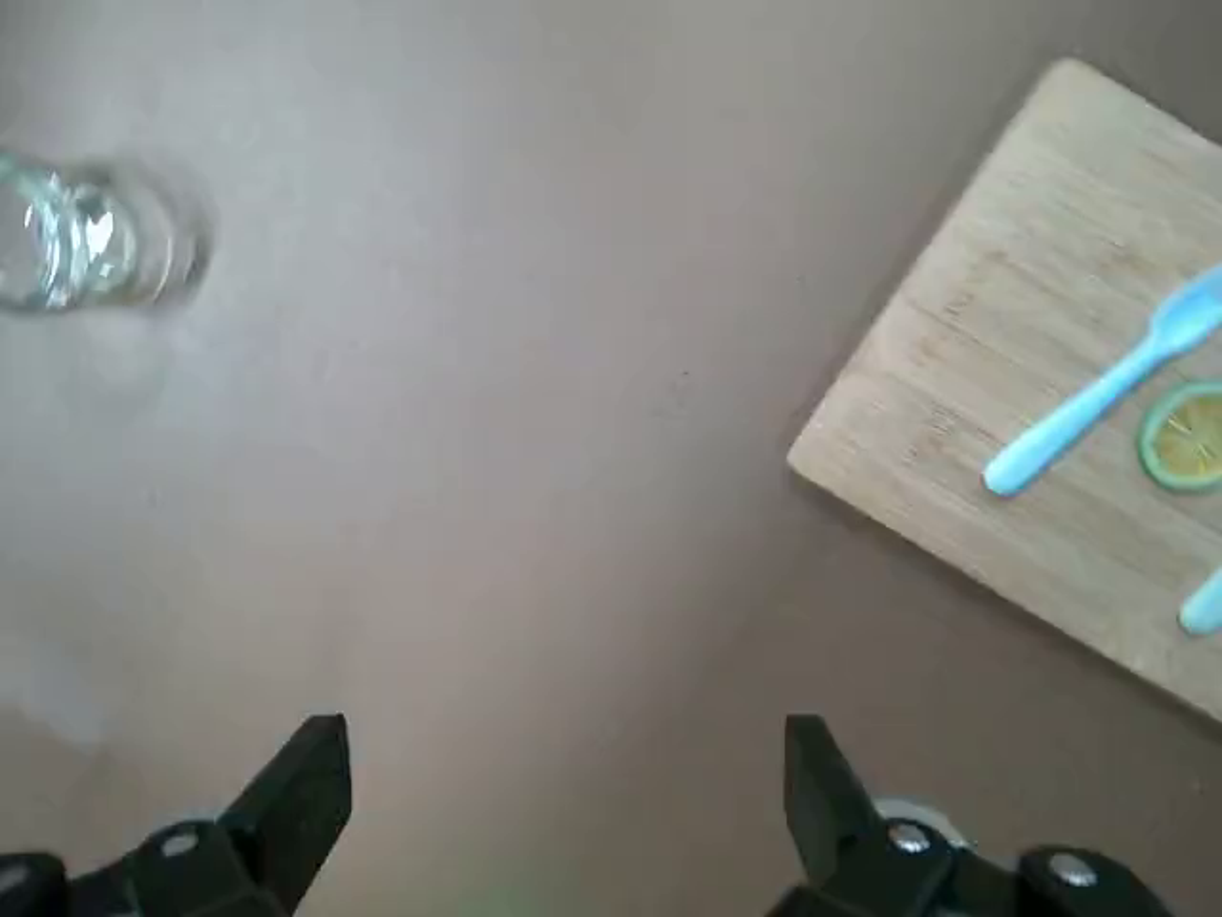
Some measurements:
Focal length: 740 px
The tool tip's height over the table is 29.0 centimeters.
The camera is 42.3 centimeters above the table.
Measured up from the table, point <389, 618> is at 0.0 centimeters.
